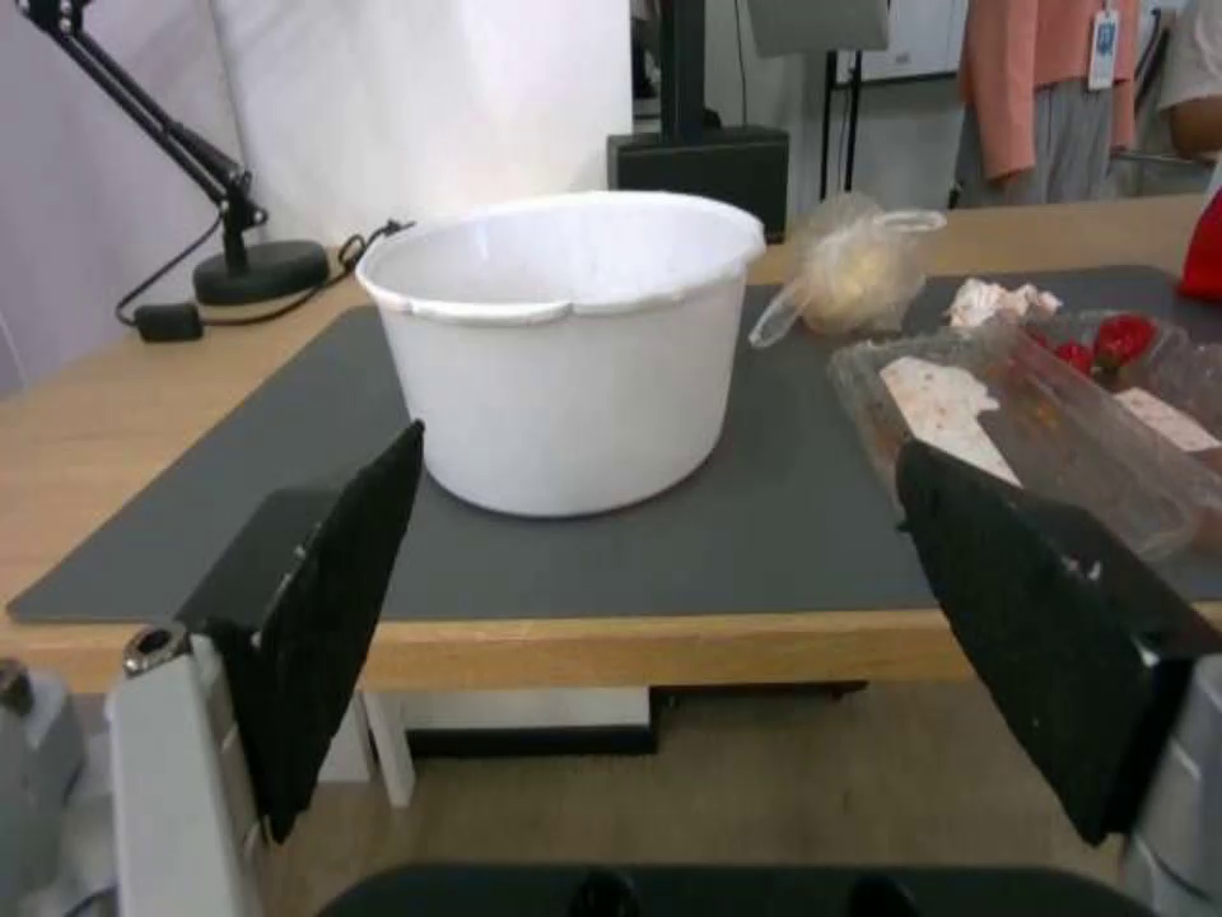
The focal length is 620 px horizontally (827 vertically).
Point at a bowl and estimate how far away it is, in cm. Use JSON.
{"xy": [567, 349], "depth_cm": 28.1}
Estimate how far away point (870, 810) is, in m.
1.131
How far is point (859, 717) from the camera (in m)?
1.282
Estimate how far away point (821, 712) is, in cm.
129.8
